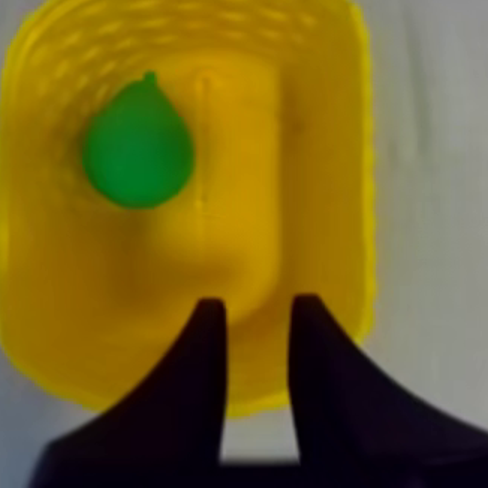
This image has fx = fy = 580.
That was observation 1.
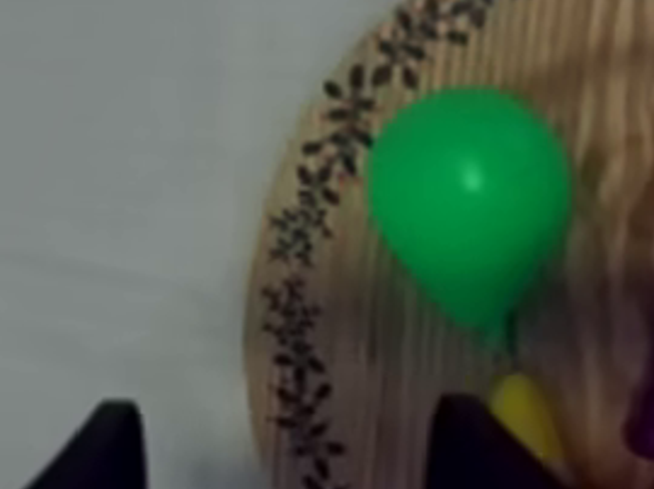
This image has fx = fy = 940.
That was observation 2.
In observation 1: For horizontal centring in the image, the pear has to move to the right.
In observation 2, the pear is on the right.
